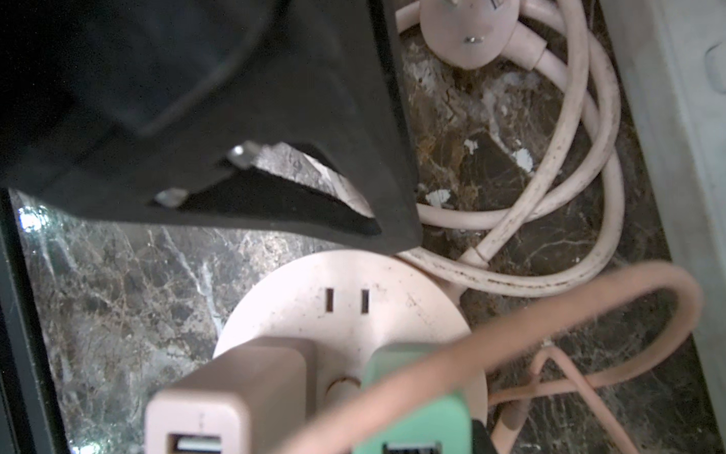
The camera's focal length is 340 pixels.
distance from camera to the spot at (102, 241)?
It's 6.9in away.
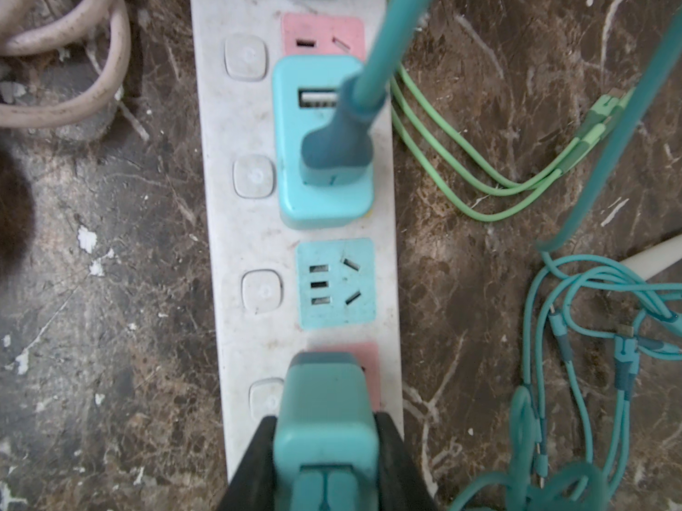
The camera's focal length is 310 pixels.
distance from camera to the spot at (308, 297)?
It's 5.0in away.
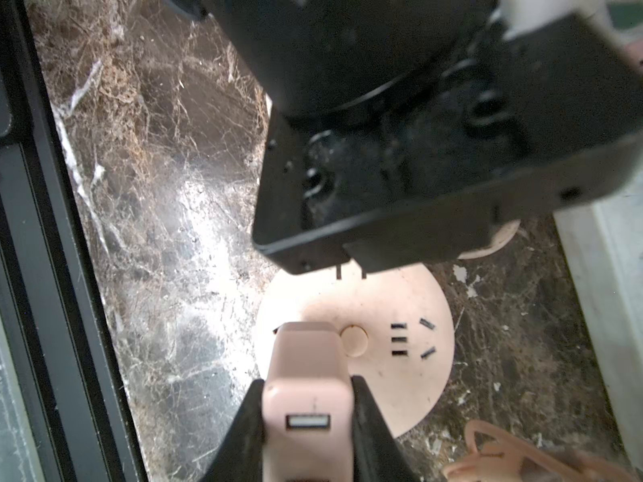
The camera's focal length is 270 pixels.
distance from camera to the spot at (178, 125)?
It's 6.4in away.
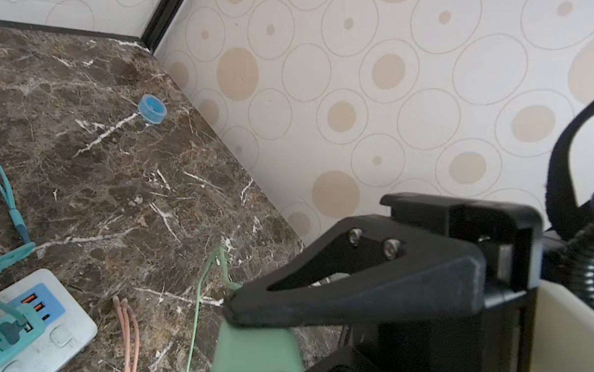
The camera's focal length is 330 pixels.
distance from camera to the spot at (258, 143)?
It's 31.0in away.
